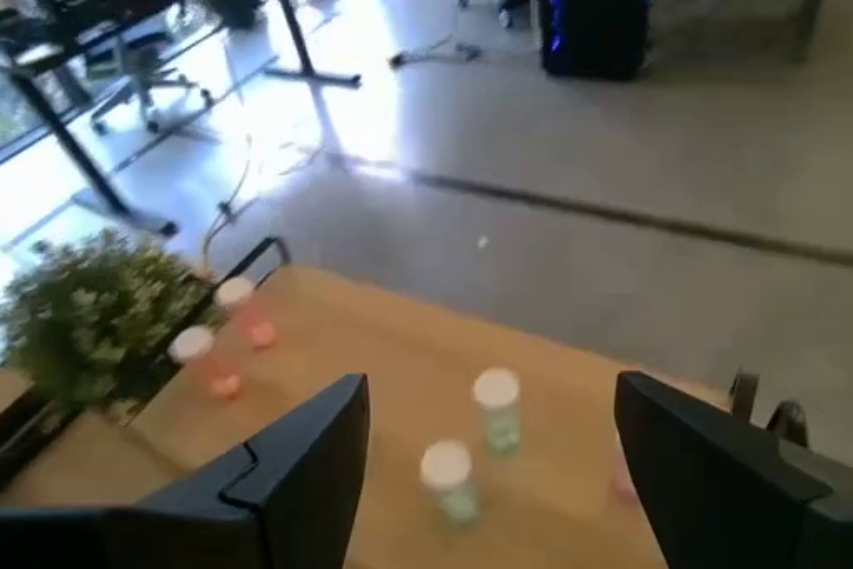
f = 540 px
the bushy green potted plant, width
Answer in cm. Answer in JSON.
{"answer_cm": 14.9}

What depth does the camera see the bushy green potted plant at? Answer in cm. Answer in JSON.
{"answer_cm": 45.7}

